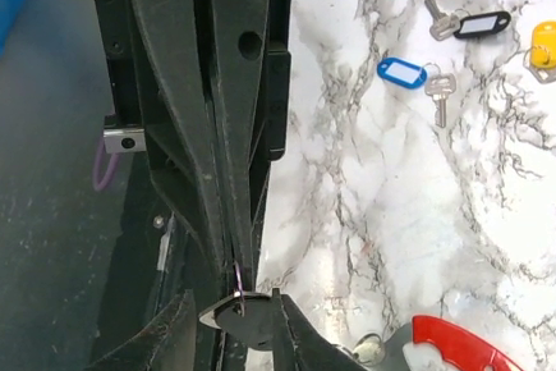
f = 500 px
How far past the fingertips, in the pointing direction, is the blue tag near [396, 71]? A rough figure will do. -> 32 centimetres
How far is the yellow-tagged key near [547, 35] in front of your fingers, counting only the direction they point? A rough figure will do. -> 30 centimetres
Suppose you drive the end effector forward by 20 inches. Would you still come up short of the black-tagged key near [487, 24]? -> No
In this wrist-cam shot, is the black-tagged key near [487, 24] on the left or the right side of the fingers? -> Right
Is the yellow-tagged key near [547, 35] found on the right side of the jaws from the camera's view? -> Yes
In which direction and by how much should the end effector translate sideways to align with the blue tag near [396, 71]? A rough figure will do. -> 14 centimetres to the right
